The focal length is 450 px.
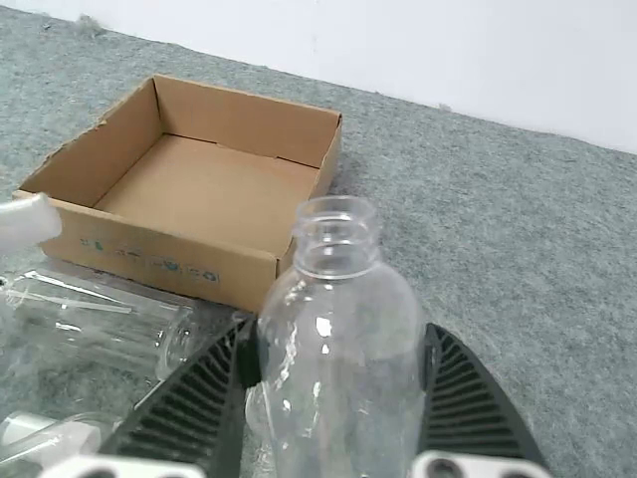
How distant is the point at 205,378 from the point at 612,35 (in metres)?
0.422

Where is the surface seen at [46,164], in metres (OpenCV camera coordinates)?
(-0.157, -0.042, 0.266)

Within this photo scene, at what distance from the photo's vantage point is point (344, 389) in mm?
120

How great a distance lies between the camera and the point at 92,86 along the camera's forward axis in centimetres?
43.5

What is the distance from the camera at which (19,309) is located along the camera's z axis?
25.8 centimetres

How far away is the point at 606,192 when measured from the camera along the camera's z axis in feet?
1.126

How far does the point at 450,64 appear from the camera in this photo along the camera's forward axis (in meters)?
0.428

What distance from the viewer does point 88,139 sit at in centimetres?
29.4

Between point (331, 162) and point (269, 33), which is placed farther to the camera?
point (269, 33)

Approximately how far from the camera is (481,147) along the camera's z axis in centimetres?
38.0

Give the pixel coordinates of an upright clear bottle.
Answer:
(337,319)

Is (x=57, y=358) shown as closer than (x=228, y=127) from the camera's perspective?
Yes

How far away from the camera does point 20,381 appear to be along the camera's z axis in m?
0.231

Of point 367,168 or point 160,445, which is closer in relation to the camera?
point 160,445

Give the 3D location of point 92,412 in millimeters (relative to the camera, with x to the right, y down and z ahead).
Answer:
(-110, 87, 224)

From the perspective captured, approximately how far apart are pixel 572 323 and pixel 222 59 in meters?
0.422

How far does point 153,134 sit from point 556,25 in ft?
1.130

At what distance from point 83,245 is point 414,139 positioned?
26.6 cm
